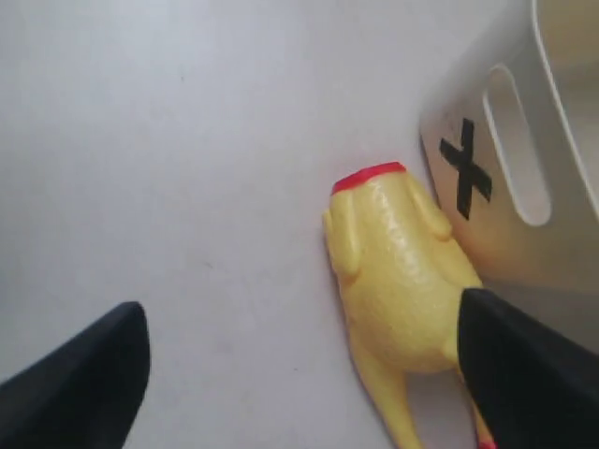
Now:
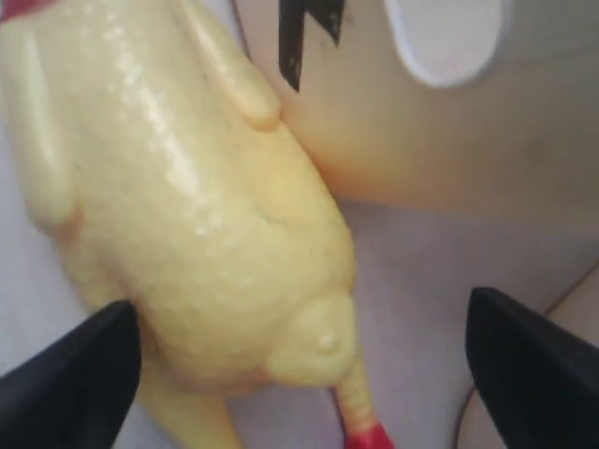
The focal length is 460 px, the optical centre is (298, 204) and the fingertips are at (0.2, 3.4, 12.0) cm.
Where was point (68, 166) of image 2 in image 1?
[360, 250]
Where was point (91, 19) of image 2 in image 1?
[376, 193]
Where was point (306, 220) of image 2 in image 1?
[465, 283]
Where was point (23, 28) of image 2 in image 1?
[347, 194]
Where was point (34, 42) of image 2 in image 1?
[351, 200]
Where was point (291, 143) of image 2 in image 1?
[456, 247]
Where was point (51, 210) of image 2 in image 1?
[350, 267]
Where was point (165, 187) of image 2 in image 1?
[401, 262]
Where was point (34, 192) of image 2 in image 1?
[344, 259]
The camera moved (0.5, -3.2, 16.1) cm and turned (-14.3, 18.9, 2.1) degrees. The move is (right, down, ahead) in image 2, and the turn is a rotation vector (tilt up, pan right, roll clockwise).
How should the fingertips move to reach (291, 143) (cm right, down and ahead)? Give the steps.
Match in image 1: (456, 247)
Lens distortion: small, but the point shifts too little to triangulate reliably
Depth ~ 13.7 cm
Right of the camera = (x - centre x) * depth / focal length = (291 - 298) * 13.7 / 460 = -0.2 cm
Down from the camera = (y - centre y) * depth / focal length = (143 - 204) * 13.7 / 460 = -1.8 cm
From the fingertips = (right, down, depth) - fingertips = (-0.2, -1.8, 13.7) - (0.2, 3.4, 12.0) = (-0.4, -5.2, 1.7) cm
Between the fingers? no
